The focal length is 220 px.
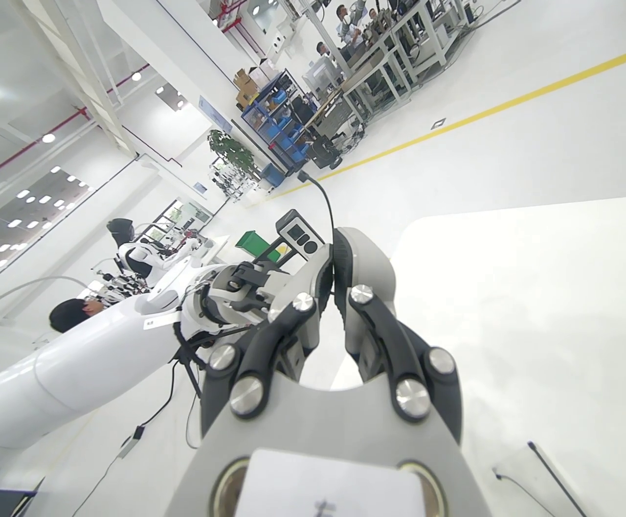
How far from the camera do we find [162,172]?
230.63 inches

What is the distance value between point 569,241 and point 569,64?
218.8 cm

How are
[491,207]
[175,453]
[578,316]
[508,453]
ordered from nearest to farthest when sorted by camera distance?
[508,453] → [578,316] → [491,207] → [175,453]

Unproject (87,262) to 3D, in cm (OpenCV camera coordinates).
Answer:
(-577.1, 49.5, 516.0)

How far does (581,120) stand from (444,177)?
71.5 cm

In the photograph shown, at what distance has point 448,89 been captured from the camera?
2.552 meters

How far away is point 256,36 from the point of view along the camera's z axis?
214.47 inches

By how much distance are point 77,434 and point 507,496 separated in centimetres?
552.6

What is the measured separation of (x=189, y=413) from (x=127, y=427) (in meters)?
1.296

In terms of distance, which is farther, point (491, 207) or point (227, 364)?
point (491, 207)

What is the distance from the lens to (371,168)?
8.534ft

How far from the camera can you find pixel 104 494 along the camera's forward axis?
2019mm

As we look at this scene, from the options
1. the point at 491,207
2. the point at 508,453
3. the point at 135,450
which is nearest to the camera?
the point at 508,453

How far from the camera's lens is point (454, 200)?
1.460 meters

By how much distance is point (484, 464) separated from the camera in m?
0.234

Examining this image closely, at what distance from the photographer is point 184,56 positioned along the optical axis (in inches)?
147.61

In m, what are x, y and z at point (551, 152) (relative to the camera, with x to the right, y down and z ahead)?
(1.222, -0.494, 1.211)

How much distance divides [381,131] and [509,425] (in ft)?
11.308

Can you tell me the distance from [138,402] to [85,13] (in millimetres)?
6165

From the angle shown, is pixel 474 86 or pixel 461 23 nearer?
pixel 474 86

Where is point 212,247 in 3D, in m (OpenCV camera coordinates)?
(-1.517, 0.079, 2.750)

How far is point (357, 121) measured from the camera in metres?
3.813

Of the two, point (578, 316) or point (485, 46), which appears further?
point (485, 46)
